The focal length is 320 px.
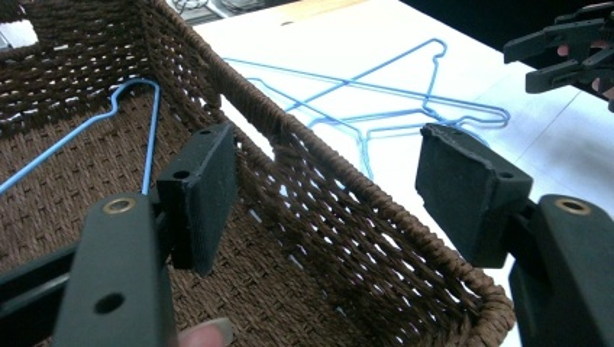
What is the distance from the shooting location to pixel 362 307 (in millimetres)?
209

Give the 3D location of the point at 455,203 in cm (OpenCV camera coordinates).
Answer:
(4.4, 0.9, 9.4)

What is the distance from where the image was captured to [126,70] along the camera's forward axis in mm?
336

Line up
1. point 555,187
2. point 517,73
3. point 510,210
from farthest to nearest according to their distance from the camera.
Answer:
point 517,73 > point 555,187 > point 510,210

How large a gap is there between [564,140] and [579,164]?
1.64 inches

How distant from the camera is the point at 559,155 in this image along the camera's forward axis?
1.272ft

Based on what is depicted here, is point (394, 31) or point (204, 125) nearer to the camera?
point (204, 125)

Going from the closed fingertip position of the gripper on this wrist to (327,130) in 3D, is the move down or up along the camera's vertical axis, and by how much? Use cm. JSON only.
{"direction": "up", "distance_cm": 4.4}

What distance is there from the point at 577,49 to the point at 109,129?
49.8 cm

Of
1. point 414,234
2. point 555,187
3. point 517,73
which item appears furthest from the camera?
point 517,73

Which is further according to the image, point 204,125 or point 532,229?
point 204,125

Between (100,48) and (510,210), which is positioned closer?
(510,210)

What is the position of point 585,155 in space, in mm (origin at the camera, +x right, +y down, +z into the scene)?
(352, -23, 394)

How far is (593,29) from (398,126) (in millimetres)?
213

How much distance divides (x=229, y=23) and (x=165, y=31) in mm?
271

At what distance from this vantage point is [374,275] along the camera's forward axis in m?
0.180

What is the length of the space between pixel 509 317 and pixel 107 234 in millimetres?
138

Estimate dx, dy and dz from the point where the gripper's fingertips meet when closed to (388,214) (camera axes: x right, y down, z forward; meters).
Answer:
(0.035, 0.025, 0.047)

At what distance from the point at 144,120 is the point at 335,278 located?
0.823 feet

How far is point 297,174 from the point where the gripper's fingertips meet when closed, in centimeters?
9.7

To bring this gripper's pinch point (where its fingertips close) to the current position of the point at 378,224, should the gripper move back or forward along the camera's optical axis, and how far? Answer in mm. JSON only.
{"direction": "forward", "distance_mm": 57}

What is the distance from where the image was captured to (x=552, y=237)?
0.064 metres

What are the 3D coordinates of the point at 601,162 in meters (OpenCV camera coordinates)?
(0.368, -0.014, 0.390)

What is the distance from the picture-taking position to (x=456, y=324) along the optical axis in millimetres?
139

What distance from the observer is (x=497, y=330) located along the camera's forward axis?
117 millimetres

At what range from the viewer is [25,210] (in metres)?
0.244

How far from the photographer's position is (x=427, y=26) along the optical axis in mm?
583
